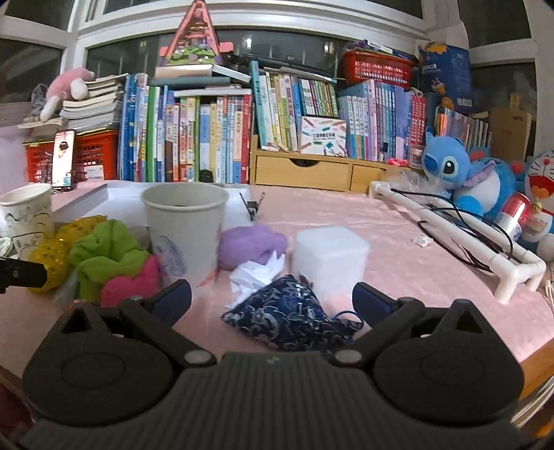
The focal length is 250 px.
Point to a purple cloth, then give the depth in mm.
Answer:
(252,245), 234 mm

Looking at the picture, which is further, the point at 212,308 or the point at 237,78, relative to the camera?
the point at 237,78

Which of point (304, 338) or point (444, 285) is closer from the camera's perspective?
point (304, 338)

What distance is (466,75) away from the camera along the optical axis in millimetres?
506

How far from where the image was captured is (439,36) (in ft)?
1.72

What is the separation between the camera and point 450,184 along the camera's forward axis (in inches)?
19.61

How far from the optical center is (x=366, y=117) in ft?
2.00

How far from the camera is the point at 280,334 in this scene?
160 millimetres

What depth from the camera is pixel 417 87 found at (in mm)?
659

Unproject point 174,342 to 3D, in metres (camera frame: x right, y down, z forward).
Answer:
(-0.027, 0.033, 0.062)

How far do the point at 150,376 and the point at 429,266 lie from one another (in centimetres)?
34.2

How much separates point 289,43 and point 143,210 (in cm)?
75.1

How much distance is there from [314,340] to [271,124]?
601 mm

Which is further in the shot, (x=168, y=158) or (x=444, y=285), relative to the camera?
(x=168, y=158)

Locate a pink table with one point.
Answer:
(381, 221)

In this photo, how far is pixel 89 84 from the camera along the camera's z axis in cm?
51.1

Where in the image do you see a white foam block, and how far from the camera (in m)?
(329, 260), 0.209 m

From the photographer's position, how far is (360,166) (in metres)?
0.63

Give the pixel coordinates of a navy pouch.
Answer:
(287, 318)

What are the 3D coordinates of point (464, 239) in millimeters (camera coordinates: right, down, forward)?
(277, 28, 302)

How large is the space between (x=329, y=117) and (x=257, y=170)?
227 millimetres
